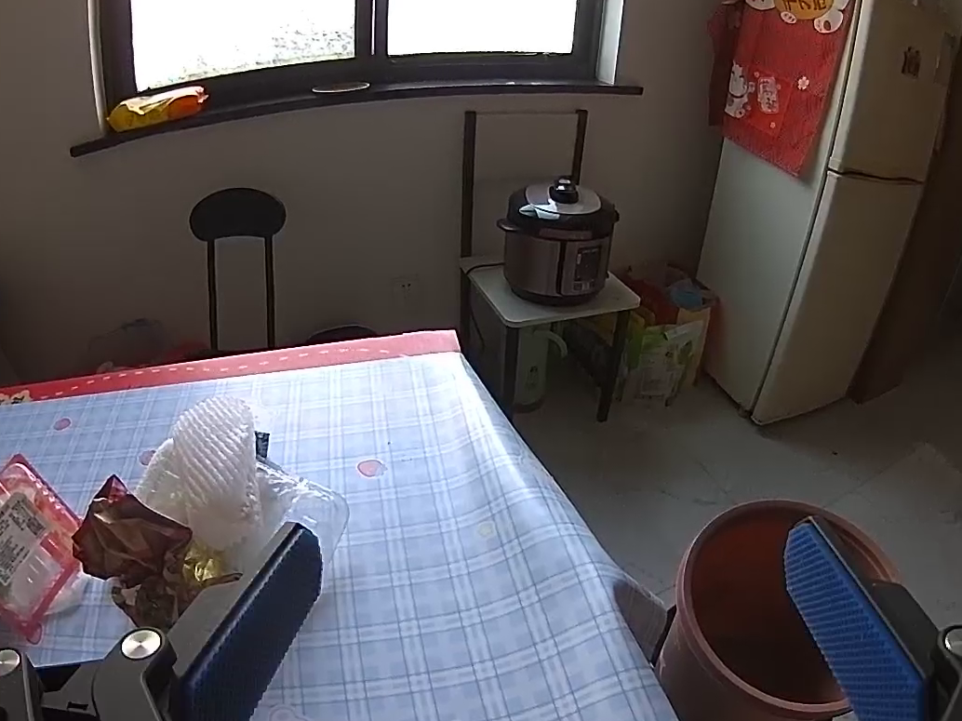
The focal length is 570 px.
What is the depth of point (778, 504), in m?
0.594
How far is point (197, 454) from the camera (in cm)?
39.1
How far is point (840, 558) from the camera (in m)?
0.092
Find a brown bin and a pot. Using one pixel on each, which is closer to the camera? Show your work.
Brown bin: at (714, 687), depth ≈ 44.8 cm
Pot: at (559, 225), depth ≈ 131.2 cm
Comparison: 44.8 < 131.2
Closer to the camera: brown bin
